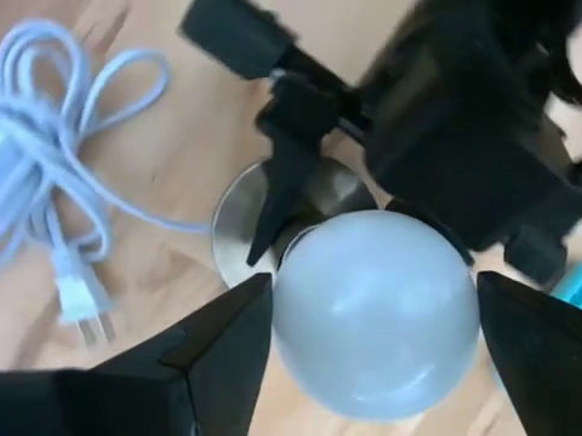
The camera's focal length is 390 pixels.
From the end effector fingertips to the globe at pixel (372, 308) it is 1.7 cm.
